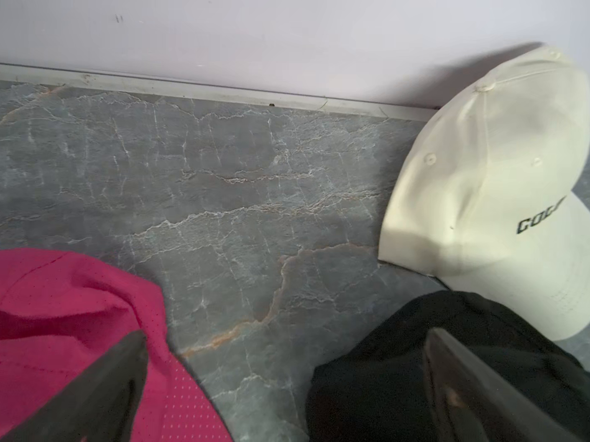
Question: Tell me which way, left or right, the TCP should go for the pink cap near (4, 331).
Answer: Left

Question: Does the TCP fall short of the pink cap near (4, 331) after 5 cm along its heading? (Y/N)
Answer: N

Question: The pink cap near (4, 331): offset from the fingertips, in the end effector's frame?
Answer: Left 14.6 cm / down 4.4 cm / forward 3.9 cm

